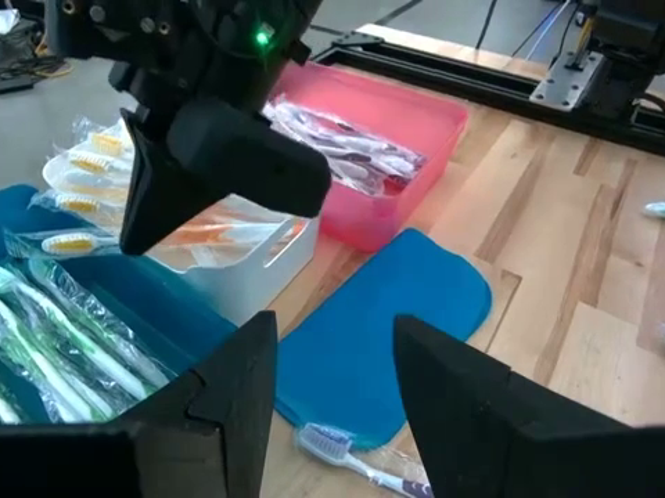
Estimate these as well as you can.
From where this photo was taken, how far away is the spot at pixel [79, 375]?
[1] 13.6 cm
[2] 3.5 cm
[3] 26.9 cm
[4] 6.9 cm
[3] 26.9 cm
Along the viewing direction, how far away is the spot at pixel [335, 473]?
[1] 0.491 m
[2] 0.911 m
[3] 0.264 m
[3] 0.264 m
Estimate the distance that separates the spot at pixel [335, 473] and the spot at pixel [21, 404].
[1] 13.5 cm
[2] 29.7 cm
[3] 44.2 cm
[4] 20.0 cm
[4] 20.0 cm
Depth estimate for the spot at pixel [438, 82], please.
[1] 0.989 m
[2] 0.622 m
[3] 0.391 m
[2] 0.622 m
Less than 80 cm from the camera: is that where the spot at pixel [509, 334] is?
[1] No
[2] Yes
[2] Yes
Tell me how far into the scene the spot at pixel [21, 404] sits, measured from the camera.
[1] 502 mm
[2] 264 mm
[2] 264 mm
